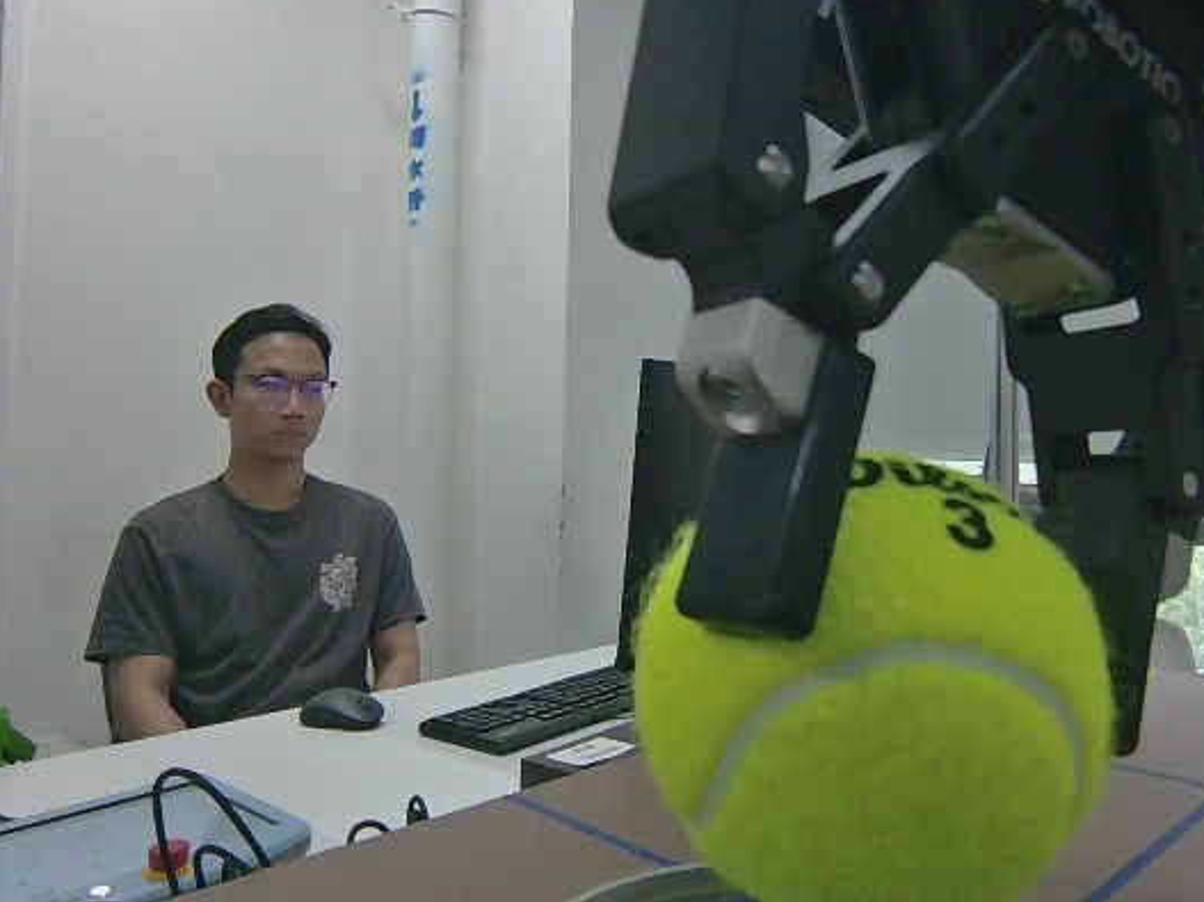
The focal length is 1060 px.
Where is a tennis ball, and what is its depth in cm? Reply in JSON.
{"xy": [887, 770], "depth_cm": 12.4}
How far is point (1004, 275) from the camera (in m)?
0.181
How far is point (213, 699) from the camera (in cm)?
157.9
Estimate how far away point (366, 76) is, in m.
2.695
